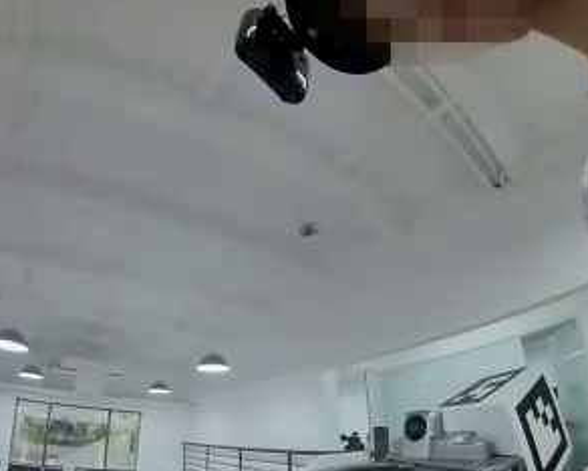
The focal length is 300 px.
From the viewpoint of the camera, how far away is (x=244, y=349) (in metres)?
5.451

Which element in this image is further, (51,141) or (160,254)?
(160,254)

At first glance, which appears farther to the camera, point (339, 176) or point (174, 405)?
point (174, 405)

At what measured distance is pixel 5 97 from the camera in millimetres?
1823

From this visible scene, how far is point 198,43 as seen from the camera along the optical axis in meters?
2.054

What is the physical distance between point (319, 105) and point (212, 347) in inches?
204.24

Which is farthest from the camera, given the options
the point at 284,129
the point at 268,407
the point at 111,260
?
the point at 268,407

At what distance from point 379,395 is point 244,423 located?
257.0 cm

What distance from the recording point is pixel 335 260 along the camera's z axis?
4.549 m

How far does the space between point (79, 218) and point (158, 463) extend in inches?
234.29

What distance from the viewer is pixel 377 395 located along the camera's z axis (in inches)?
192.71

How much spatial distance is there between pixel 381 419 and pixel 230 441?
2988 millimetres

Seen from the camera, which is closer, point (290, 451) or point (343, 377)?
point (290, 451)

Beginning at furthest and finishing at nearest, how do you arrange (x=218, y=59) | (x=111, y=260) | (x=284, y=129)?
1. (x=111, y=260)
2. (x=284, y=129)
3. (x=218, y=59)

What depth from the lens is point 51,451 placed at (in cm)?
397.6

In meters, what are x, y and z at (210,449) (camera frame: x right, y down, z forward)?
(-1.567, 4.561, 5.286)

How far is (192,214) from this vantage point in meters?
3.458

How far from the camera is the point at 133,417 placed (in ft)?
18.144

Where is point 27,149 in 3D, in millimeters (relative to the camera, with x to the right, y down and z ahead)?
(-2423, -1007, 2257)

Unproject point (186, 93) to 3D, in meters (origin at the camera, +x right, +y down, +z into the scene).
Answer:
(-0.785, -1.173, 2.347)

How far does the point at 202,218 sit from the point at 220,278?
1.293m

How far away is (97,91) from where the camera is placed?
2.118 m

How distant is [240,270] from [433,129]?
2954 mm
